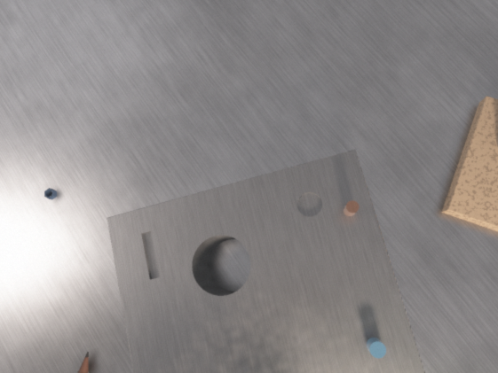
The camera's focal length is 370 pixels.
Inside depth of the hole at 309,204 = 0.3 cm
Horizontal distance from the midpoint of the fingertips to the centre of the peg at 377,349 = 7.0 cm
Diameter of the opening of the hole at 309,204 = 1.9 cm
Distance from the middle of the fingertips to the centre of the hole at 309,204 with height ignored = 10.1 cm
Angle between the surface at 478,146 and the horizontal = 0°
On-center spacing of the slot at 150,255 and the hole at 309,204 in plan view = 13.0 cm
